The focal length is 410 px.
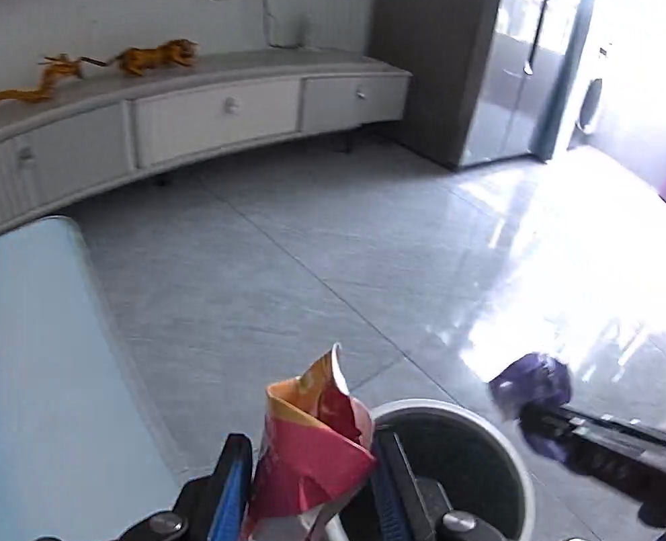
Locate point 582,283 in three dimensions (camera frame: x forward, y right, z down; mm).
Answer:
(1268, 879, 15)

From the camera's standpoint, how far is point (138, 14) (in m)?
1.060

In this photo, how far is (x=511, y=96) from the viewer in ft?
5.559

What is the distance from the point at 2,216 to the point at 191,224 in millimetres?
573

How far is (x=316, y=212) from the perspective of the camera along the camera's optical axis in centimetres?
130.5

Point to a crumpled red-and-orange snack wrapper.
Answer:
(312, 469)

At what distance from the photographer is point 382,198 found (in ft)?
4.730

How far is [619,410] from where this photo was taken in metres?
0.850

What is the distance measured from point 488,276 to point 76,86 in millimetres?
1374

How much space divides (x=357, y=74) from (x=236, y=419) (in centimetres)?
132.8

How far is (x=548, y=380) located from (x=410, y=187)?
1393mm

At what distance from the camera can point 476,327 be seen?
996mm

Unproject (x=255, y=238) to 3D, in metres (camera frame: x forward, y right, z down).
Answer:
(1.149, -0.216, -0.092)

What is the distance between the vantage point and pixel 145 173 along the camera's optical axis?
1151mm

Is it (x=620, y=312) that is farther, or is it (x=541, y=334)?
(x=620, y=312)

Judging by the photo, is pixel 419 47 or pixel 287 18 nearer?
pixel 287 18

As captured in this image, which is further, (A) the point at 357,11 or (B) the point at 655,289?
(A) the point at 357,11

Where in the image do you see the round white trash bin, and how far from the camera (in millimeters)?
(517, 489), 397 millimeters

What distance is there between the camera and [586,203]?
74.80 inches
